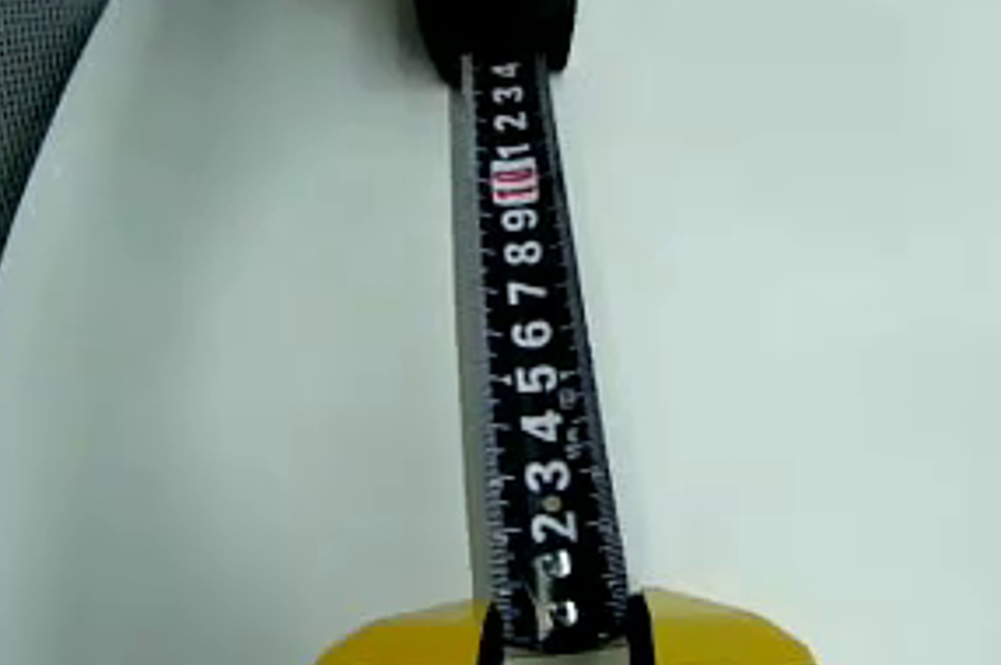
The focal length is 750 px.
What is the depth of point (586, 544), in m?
0.127
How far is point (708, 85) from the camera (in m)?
0.204
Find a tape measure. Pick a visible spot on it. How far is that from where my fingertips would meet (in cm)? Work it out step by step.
Where the fingertips would meet: pixel (565, 594), depth: about 12.5 cm
Tape measure: pixel (533, 400), depth: about 14.3 cm
Ahead = object depth - fingertip depth = 14.3 - 12.5 = 1.8 cm
Right of the fingertips: about -0.6 cm
Down from the fingertips: about -3.3 cm
Total distance = sqrt(ahead^2 + right^2 + down^2) = sqrt(1.8^2 + (-0.6)^2 + (-3.3)^2) = 3.8 cm
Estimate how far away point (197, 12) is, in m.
0.241
